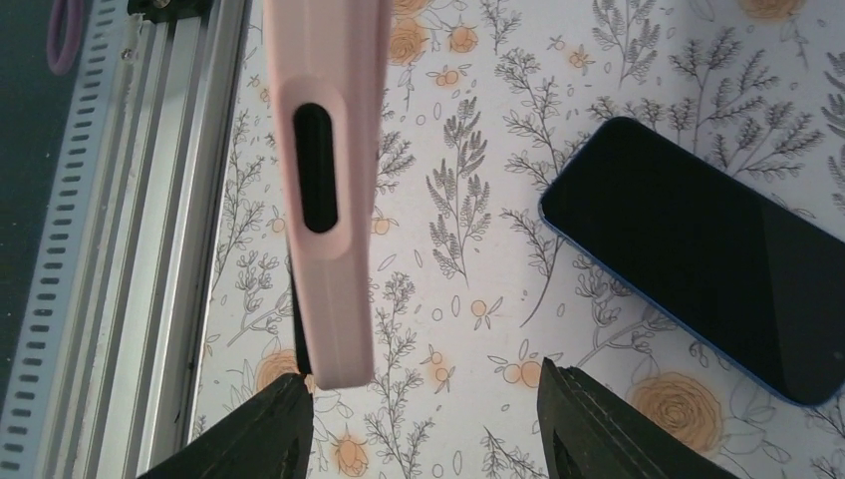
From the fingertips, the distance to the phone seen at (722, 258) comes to 17 centimetres.
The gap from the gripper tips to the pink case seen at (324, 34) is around 7 centimetres.
